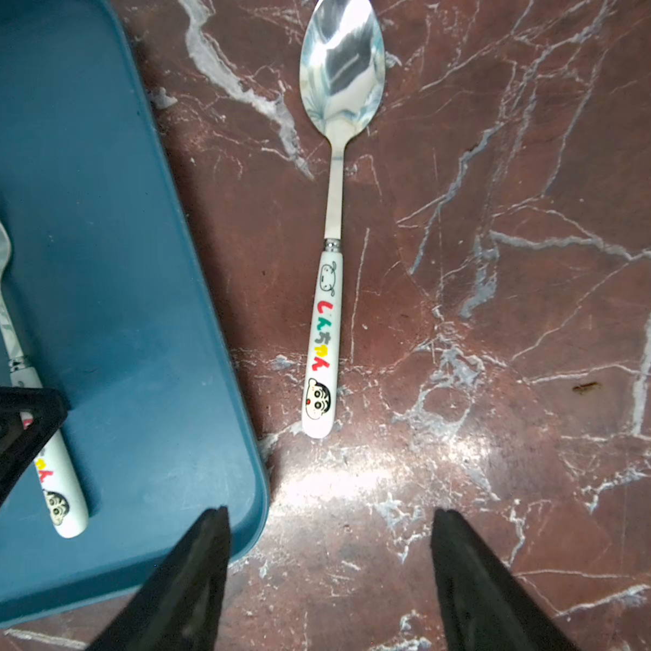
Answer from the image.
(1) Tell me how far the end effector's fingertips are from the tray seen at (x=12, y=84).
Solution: It's 236 millimeters.
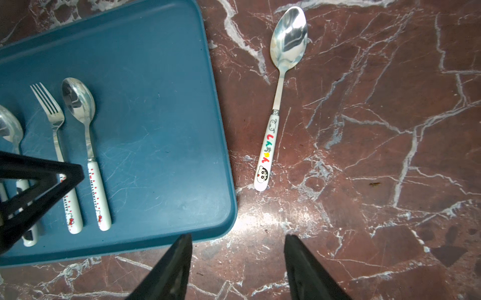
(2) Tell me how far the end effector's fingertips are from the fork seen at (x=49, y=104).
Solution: It's 289 millimeters.
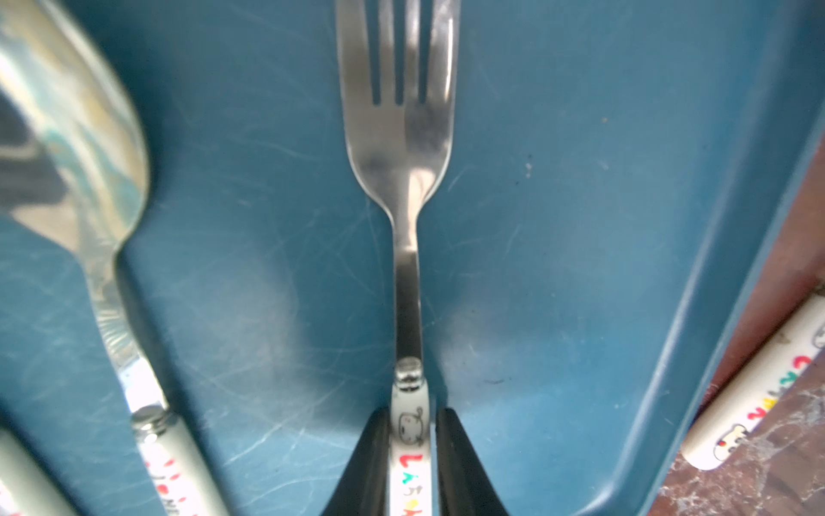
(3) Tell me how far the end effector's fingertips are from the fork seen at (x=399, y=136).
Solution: It's 82 millimeters.
